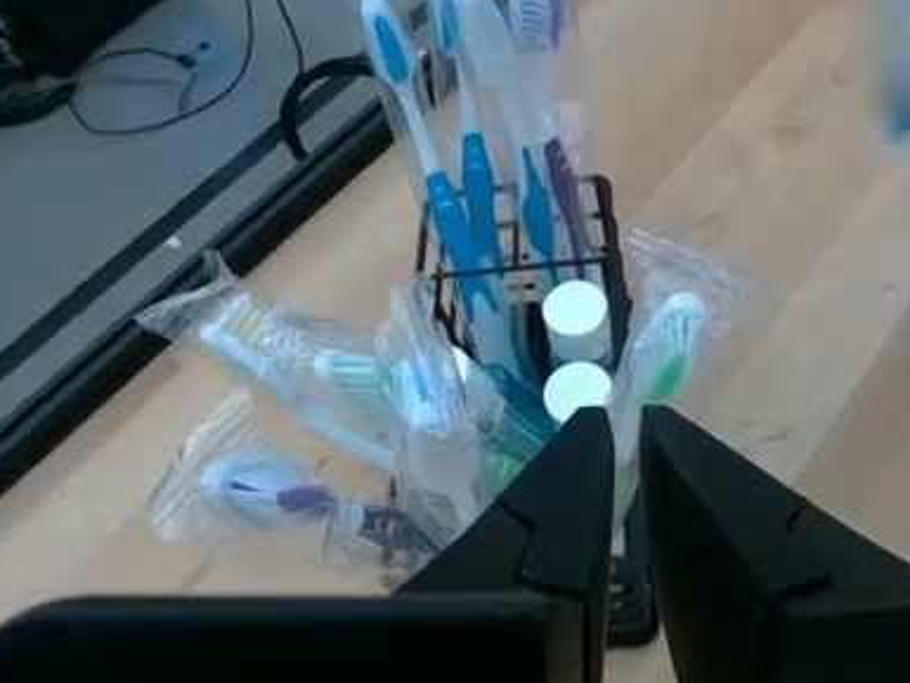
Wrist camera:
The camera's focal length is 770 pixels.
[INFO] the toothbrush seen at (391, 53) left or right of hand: left
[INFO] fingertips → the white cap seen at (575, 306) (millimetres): 150
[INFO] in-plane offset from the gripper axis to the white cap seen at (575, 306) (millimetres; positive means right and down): [-1, 35]
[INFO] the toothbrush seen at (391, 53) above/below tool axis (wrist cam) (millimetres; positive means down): -46
